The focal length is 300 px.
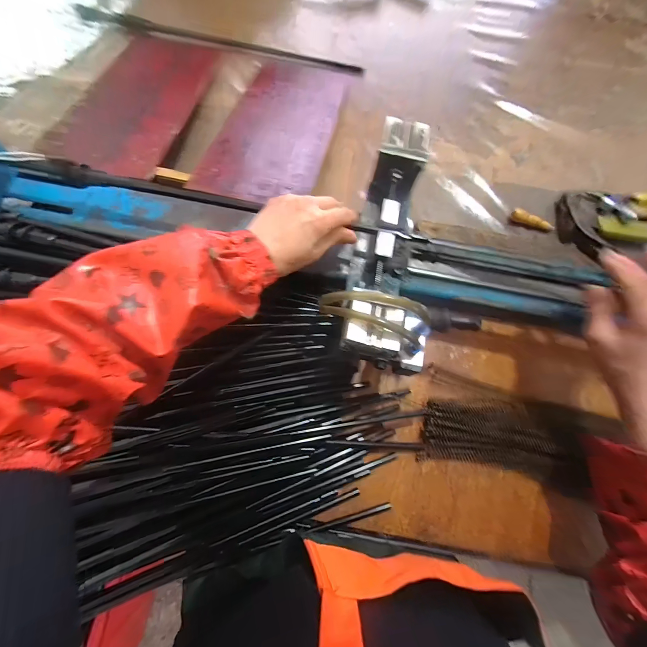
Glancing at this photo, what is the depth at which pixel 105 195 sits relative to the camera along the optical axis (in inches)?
15.85

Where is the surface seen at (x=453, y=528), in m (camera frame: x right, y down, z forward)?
(0.168, 0.266, 0.386)

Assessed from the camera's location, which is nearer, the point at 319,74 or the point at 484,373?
the point at 484,373

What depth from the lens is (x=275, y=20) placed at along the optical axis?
0.633m

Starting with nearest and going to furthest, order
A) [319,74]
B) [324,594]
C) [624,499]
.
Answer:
[324,594] → [624,499] → [319,74]

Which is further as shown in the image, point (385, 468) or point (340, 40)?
point (340, 40)

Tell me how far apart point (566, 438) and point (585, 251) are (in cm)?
29.6

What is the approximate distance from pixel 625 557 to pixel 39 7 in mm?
1299

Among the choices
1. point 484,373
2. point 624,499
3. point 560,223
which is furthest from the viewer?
point 560,223

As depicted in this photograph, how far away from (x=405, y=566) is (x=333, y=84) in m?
0.704

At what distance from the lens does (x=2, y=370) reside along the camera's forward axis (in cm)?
15.1

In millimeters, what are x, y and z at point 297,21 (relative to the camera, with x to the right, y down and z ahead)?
(-54, -640, 633)

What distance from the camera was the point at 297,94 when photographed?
0.528 m

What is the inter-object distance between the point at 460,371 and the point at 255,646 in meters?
0.377

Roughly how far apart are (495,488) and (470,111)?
2.139ft

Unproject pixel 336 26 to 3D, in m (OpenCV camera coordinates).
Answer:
(0.028, -0.624, 0.627)

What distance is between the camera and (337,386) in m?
0.429

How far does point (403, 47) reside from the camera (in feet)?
2.010

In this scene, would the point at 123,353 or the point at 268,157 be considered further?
the point at 268,157

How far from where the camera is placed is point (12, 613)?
14.9 cm

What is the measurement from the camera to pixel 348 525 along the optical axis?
1.265ft

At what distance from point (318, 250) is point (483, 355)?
0.302m

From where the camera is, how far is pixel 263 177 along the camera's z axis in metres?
0.439
